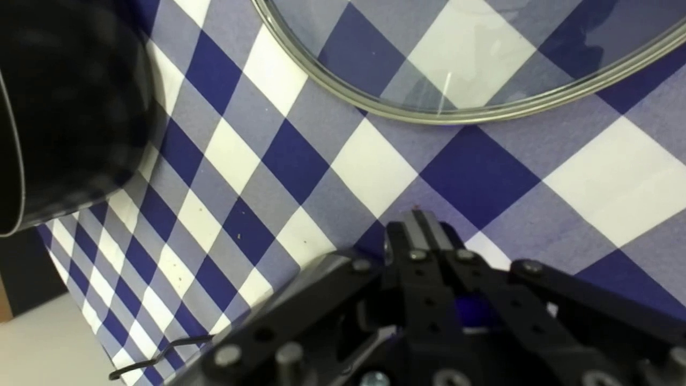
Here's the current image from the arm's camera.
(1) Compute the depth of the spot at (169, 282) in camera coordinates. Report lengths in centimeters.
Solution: 41.4
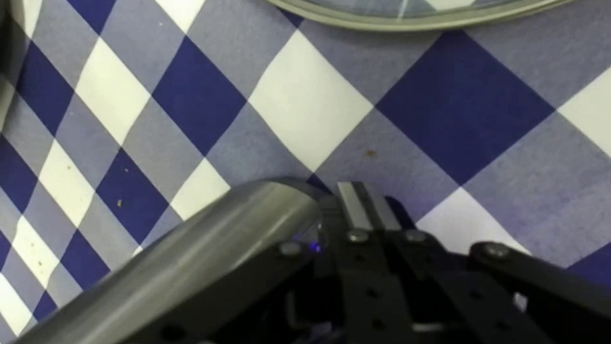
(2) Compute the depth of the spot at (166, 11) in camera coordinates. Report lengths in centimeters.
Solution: 22.7
